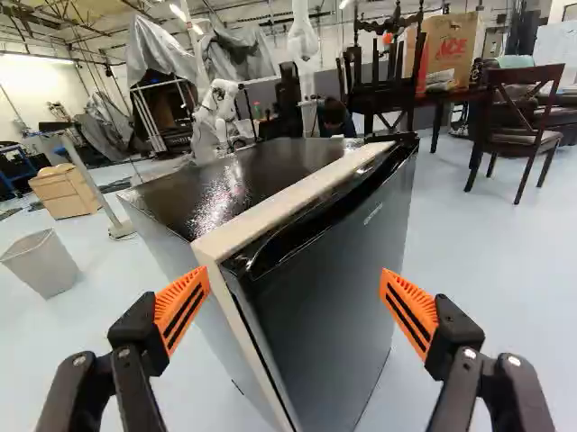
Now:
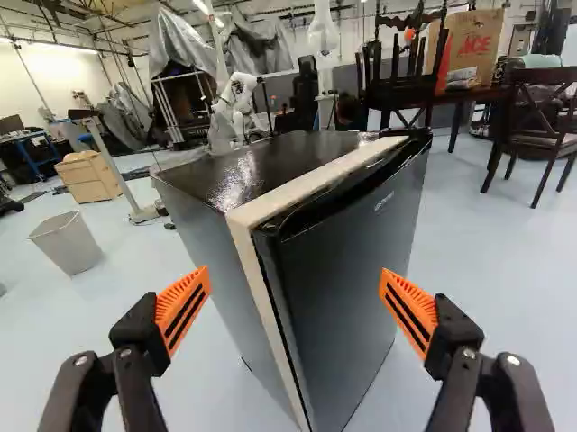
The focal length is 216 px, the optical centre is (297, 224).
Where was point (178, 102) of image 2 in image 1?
[160, 110]
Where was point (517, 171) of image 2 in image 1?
[498, 169]
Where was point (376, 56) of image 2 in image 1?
[356, 60]
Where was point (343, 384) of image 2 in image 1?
[341, 408]
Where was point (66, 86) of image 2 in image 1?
[41, 98]
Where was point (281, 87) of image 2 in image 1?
[264, 93]
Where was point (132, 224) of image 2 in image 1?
[113, 239]
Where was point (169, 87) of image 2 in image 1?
[149, 96]
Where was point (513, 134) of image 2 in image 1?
[493, 133]
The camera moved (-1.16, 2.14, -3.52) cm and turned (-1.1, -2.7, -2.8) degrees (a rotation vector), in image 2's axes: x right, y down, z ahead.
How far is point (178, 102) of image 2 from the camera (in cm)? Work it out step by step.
Match in image 1: (160, 110)
Lens distortion: small
With the camera's turn undone = (160, 110) rotated by (1.1, 2.7, 2.8) degrees = (178, 102)
Parallax in x = 178 - 178 = 0 px, too small to triangulate
Depth by eye ≈ 476.4 cm
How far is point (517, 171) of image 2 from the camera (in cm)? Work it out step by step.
Match in image 1: (498, 169)
Lens distortion: small
With the camera's turn undone = (498, 169) rotated by (1.1, 2.7, 2.8) degrees = (522, 173)
Parallax in x = 522 - 517 = 5 px, too small to triangulate
Depth by eye ≈ 209.7 cm
